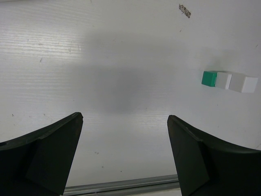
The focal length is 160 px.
Comparing the white cube located at (236,82) with the teal cube located at (209,78), the object at greater depth is the teal cube.
The estimated width of the teal cube located at (209,78) is 2.8 centimetres.
